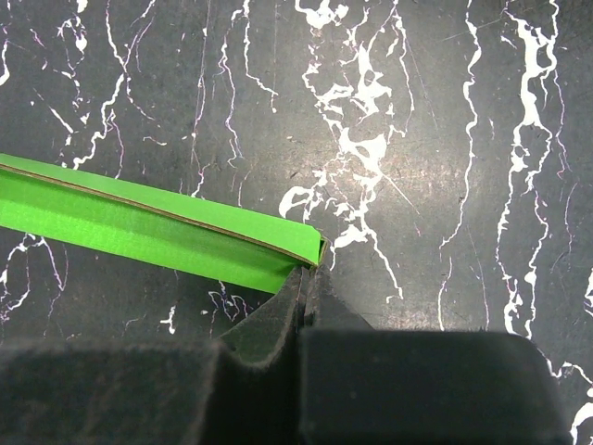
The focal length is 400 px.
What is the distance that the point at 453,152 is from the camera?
230 mm

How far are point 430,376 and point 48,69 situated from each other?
0.889 ft

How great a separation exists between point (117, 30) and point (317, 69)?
0.114 metres

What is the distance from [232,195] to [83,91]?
101 mm

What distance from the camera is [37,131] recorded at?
236 millimetres

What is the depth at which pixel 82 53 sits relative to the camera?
0.771 feet

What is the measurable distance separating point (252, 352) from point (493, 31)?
0.795 ft

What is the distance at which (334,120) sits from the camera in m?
0.232

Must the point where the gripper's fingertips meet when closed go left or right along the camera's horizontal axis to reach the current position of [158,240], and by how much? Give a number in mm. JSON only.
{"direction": "left", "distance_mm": 53}

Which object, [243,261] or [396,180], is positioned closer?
[243,261]

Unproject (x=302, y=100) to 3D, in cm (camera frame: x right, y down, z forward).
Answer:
(0.4, -7.0, 23.2)

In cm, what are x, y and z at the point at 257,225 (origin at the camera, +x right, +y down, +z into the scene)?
(-1.4, 0.1, 14.6)

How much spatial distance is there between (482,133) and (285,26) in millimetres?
130

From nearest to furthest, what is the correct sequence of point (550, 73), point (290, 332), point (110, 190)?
point (290, 332), point (110, 190), point (550, 73)

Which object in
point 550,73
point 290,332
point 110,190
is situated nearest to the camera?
point 290,332

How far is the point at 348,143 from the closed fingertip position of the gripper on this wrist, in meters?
0.108

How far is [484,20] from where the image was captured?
8.99 inches

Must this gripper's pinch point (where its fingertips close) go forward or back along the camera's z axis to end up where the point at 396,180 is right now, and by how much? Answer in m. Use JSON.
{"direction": "forward", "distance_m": 0.082}

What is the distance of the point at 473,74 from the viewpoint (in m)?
0.229

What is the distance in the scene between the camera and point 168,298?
23.6 centimetres

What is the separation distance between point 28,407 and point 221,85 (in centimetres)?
22.3

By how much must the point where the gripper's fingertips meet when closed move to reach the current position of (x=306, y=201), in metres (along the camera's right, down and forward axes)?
(0.001, -0.031, 0.083)

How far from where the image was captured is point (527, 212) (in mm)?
229

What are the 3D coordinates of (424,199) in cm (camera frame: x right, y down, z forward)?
(7.6, -1.3, 23.1)

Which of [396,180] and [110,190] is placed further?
[396,180]

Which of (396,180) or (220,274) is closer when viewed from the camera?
(220,274)

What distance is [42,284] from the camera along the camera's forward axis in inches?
9.34
